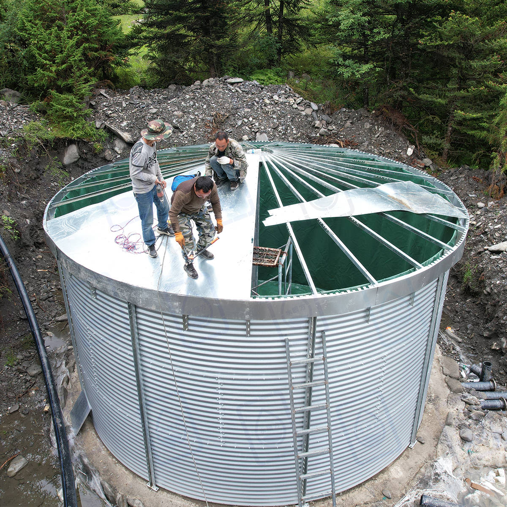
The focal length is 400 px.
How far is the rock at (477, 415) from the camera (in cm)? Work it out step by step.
Endpoints: (469, 414), (484, 416)
Actual size ≈ 37.5 cm
Apparent size = √((484 − 469)² + (416 − 414)²) = 15 px
Distance from the camera = focal length × actual size ÷ apparent size = 400 × 37.5 ÷ 15 = 1000.0 cm
